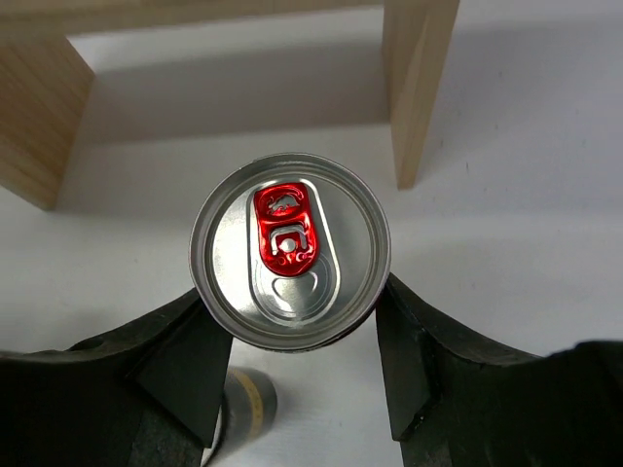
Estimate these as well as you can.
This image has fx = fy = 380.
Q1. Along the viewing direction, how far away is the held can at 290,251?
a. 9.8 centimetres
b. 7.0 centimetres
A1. a.

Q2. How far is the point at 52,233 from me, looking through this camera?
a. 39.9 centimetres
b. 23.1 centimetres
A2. a.

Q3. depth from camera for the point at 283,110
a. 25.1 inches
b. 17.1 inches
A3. b.

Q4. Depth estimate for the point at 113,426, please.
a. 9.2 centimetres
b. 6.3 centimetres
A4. b.

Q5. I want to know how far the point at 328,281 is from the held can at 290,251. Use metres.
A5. 0.012 metres

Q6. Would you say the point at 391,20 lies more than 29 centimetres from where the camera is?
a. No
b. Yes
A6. b.

